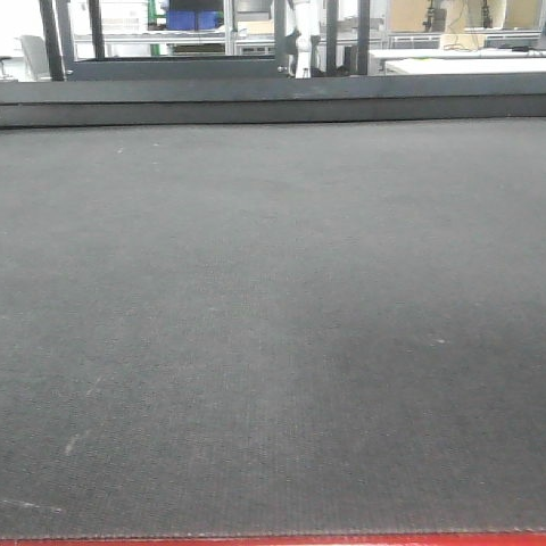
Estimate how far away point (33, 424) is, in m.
0.28
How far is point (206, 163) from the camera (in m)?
0.78
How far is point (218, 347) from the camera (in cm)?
35.1
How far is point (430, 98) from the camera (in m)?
1.02
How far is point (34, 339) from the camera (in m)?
0.36
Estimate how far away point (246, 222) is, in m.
0.57
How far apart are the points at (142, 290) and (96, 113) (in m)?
0.73
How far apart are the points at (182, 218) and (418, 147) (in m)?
0.43
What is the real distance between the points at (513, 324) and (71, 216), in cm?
44.2
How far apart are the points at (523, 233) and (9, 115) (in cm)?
92.9
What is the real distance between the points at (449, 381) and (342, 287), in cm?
13.2
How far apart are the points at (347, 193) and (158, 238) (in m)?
0.24
